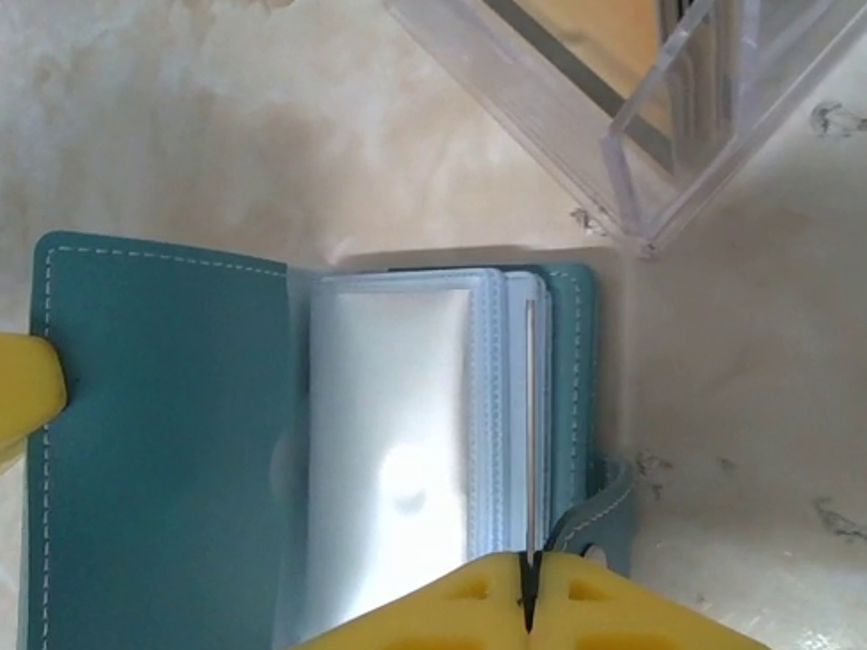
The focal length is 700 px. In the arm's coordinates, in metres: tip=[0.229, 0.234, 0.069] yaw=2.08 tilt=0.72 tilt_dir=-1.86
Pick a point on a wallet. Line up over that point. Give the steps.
Wallet: at (166, 524)
Spot straight below the gripper: (682, 509)
Gap right in the picture ≈ -0.098 m
Gap up in the picture ≈ -0.005 m
Picture right, in the arm's axes = (cos(yaw), sin(yaw)) = (cos(2.08), sin(2.08)) = (-0.487, 0.873)
Picture up, in the arm's axes = (-sin(yaw), cos(yaw)) = (-0.873, -0.487)
Move = gap right × picture right + gap up × picture up = -0.098 × (-0.487, 0.873) + (-0.005) × (-0.873, -0.487) = (0.052, -0.083) m
Target = tip + move = (0.229, 0.234) + (0.052, -0.083) = (0.281, 0.151) m
Length of the move = √(0.052² + (-0.083)²) = 0.098 m
Lined up to begin with (within 0.02 m)? 0.098 ≥ 0.02, so no
